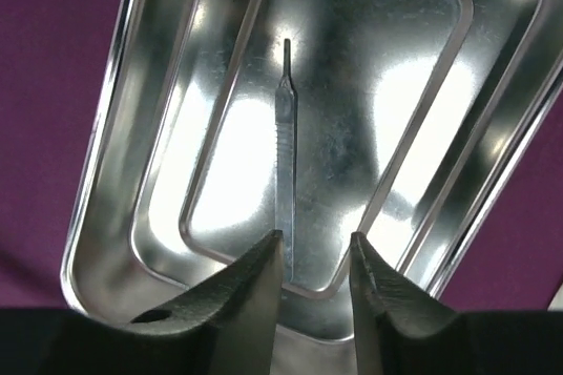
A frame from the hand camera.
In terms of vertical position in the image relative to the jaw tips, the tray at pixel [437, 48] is further up.
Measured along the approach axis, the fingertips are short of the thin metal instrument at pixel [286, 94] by 0.080 meters.
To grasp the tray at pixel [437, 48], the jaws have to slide right.
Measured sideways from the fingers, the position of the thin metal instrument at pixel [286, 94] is 0.016 meters left.
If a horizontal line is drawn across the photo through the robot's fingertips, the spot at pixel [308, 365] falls below it.
